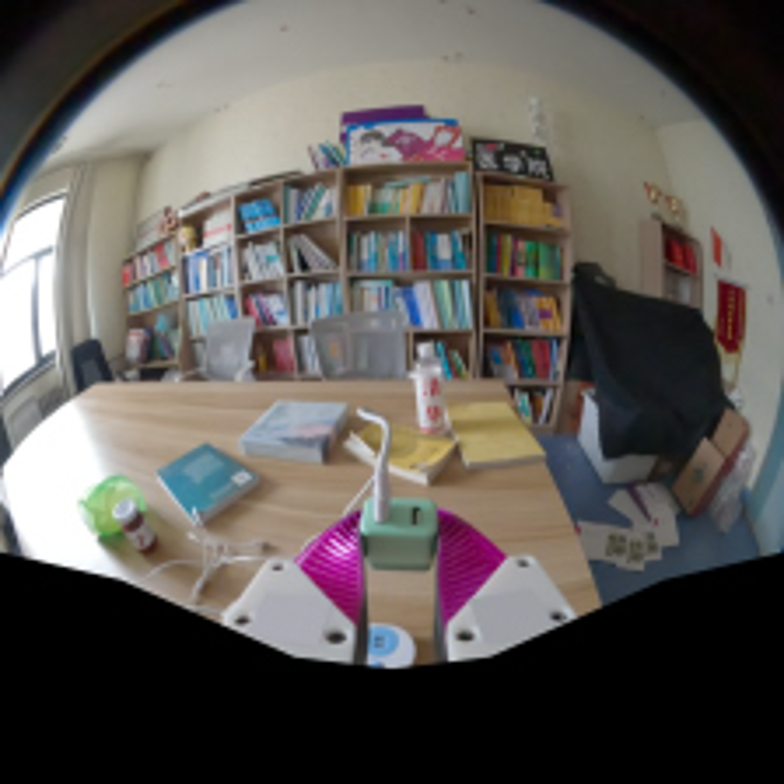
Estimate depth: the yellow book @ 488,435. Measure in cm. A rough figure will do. 66
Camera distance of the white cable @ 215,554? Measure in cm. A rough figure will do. 37
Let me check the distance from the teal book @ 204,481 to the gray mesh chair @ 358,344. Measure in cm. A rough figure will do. 107
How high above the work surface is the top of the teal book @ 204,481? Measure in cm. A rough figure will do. 2
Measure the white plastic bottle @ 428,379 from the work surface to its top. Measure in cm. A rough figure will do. 21
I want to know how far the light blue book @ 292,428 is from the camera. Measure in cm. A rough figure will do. 67
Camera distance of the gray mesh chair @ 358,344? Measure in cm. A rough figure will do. 148
